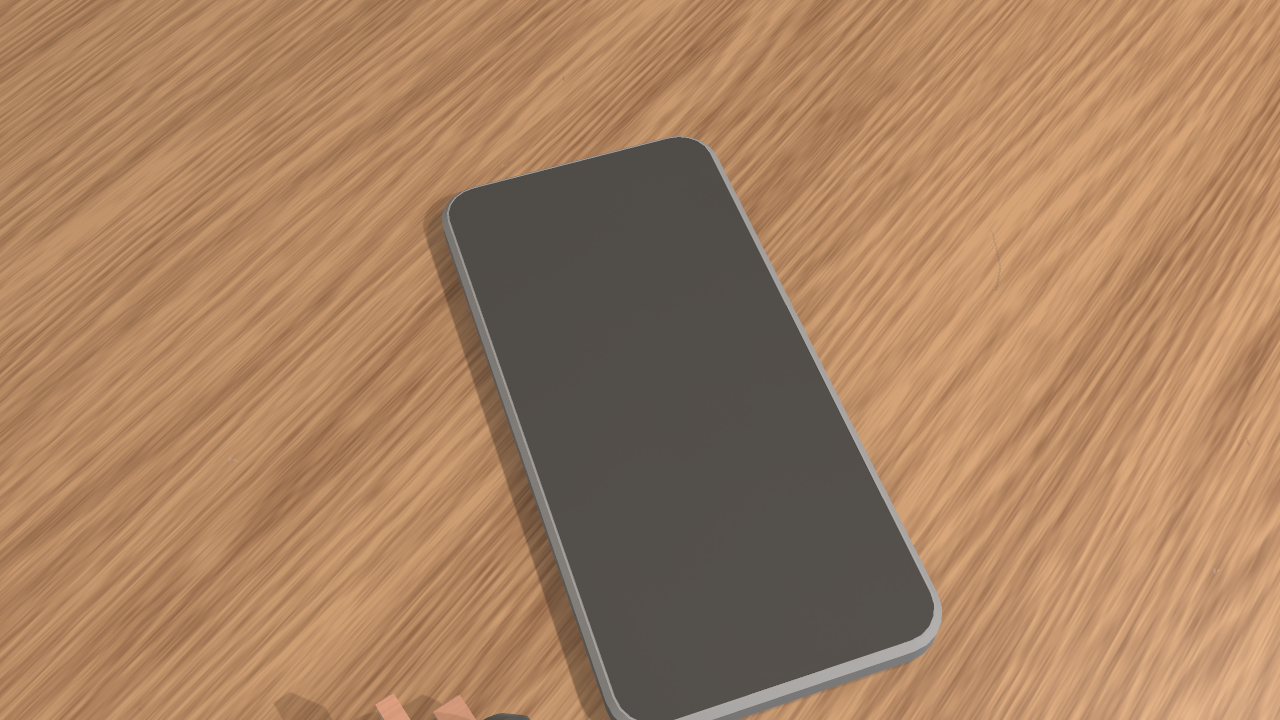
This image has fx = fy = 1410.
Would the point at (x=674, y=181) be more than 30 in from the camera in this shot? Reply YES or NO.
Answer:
NO
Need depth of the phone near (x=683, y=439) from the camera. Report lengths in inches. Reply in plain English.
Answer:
Around 12.7 in.
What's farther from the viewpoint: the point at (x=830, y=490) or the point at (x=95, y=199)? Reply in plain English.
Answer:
That would be the point at (x=95, y=199).
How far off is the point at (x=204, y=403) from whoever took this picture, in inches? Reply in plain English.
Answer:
The depth is 13.3 in.
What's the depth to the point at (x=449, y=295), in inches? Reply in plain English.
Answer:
It's 14.0 in away.
